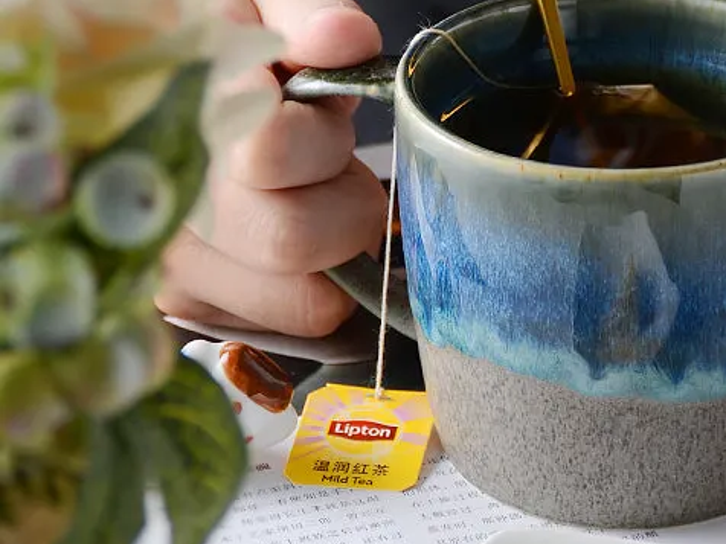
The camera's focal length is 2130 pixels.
Of the ceramic mug @ (610, 259) and the tea bag string @ (386, 276), the one with the larger depth is the tea bag string.
